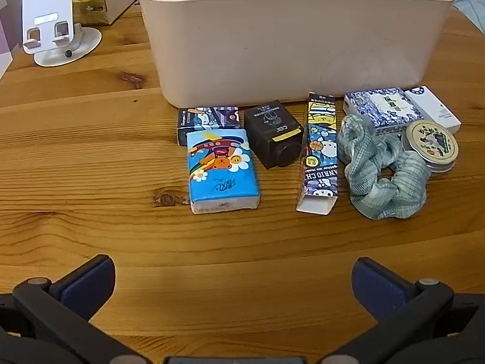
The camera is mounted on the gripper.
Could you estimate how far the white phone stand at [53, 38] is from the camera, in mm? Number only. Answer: 353
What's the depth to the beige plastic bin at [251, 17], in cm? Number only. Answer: 24.0
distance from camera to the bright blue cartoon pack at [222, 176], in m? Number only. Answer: 0.252
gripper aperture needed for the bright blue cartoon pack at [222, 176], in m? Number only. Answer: 0.046
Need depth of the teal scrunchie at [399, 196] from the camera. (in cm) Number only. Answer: 24.2
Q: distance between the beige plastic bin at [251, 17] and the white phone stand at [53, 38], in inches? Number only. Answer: 9.8
